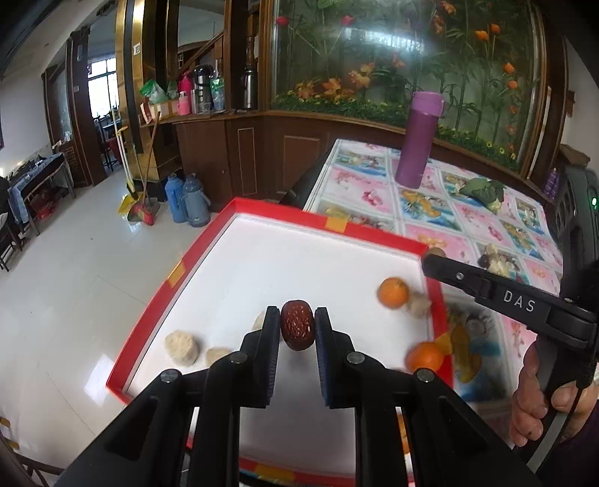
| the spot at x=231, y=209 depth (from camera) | 286 mm |
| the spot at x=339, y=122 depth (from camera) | 1159 mm |
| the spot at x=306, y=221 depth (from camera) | 287 mm |
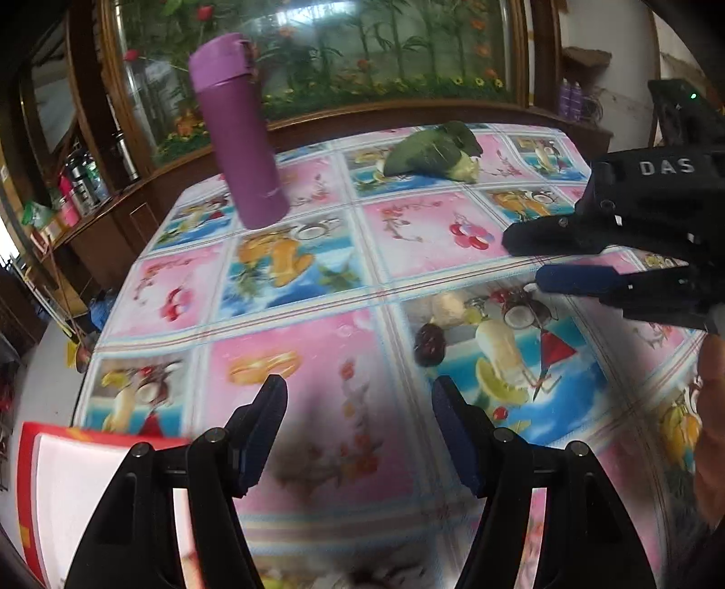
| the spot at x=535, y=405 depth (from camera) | 133 mm |
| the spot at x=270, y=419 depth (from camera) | 93 mm |
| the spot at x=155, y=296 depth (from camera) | 243 mm |
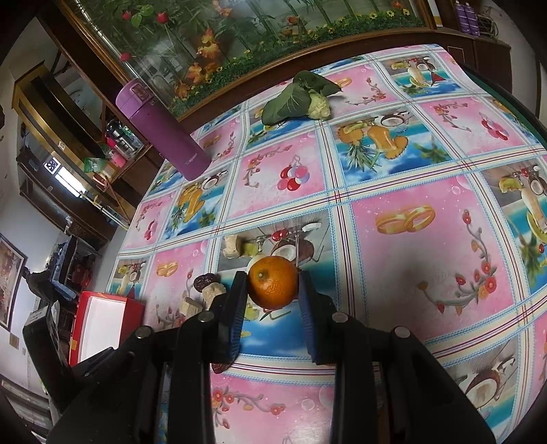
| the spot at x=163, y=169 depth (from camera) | 506 mm |
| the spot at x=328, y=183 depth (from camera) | 209 mm |
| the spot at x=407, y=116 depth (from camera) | 207 mm |
